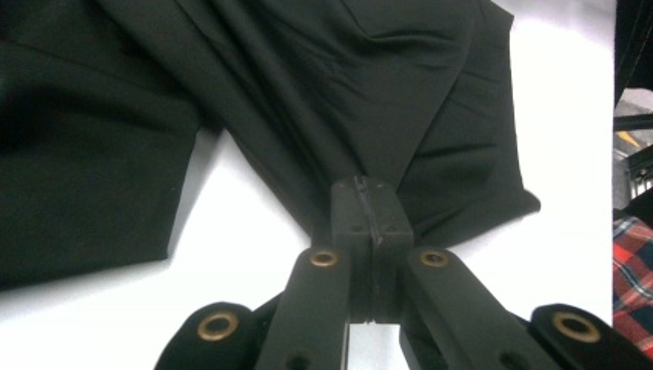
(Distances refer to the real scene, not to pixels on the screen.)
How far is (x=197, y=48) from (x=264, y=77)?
33 mm

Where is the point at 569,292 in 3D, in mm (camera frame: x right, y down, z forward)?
(99, 44, 136)

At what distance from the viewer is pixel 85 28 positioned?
0.148 metres

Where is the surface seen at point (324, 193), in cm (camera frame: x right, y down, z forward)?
(-0.1, 0.3, 12.6)

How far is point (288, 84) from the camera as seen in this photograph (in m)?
0.158

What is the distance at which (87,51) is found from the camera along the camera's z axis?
14.6cm

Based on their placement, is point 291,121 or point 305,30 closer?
point 291,121

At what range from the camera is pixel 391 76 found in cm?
17.7

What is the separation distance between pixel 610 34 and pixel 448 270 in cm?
28.0

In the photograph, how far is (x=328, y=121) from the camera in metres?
0.154

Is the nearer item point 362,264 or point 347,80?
point 362,264

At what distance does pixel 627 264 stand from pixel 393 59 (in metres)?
0.256

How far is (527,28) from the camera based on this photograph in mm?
220

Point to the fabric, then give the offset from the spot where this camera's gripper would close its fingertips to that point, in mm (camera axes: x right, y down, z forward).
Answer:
(308,79), offset (-19, -60, 53)

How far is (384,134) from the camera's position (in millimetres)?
153

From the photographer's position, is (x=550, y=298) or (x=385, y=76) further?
(x=385, y=76)

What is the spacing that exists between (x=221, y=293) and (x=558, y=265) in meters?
0.136

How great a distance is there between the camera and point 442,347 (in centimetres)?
5.6
